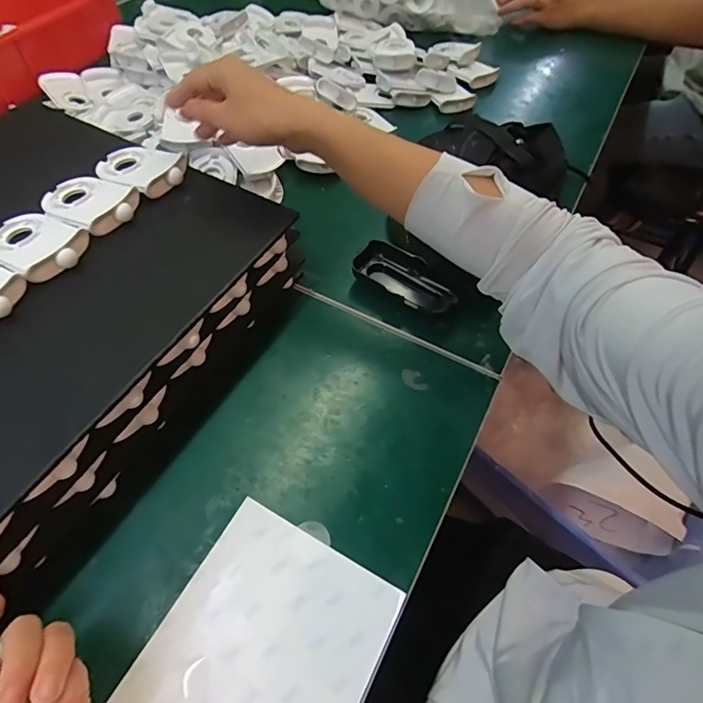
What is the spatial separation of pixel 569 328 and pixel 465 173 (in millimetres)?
133

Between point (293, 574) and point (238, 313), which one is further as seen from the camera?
point (238, 313)

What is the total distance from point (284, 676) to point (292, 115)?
397 millimetres

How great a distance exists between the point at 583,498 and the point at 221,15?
1204 millimetres

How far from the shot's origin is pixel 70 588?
0.311 meters

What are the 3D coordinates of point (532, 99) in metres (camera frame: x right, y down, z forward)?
(0.321, -0.446, 0.791)

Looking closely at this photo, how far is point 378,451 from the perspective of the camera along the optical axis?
0.370 metres

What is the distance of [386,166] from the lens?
0.340m

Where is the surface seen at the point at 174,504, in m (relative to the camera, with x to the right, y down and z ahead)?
(-0.138, 0.119, 0.349)

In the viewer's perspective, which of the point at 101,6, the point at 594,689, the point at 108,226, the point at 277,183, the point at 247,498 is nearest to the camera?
the point at 594,689

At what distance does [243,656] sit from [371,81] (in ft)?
2.438

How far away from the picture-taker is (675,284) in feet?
0.832

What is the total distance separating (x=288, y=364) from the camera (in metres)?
0.410

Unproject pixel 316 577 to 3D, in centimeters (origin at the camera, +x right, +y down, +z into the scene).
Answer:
(-2.5, 16.1, 31.9)

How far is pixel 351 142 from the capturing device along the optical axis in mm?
341

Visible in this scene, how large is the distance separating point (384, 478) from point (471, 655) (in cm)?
19.3

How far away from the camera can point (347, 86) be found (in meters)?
0.673

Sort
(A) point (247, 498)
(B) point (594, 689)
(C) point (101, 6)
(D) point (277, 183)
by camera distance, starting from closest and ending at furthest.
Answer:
(B) point (594, 689), (A) point (247, 498), (D) point (277, 183), (C) point (101, 6)

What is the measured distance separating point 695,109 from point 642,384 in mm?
1376

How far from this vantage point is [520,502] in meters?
0.964

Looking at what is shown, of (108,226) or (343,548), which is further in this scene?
(108,226)

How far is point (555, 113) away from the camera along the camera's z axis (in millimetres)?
759

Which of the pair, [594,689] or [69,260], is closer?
[594,689]
